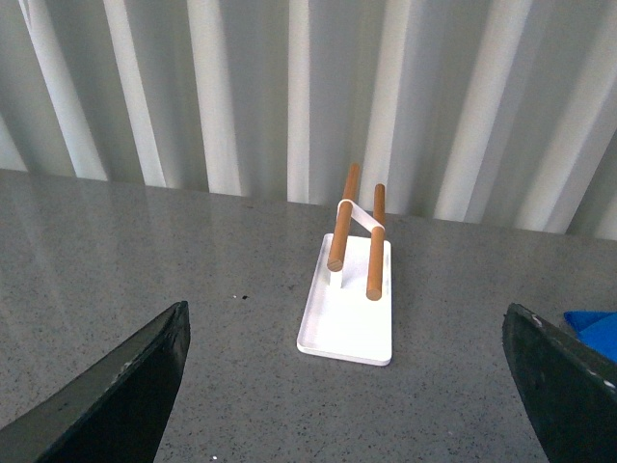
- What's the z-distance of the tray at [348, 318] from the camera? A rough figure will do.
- Its depth is about 47 centimeters.
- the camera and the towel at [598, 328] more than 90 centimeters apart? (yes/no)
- no
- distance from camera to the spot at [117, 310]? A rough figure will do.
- Approximately 48 centimeters.
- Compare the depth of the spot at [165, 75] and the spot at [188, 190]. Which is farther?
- The spot at [188, 190] lies farther out.
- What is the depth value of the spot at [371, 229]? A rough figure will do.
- I'd say 46 centimeters.
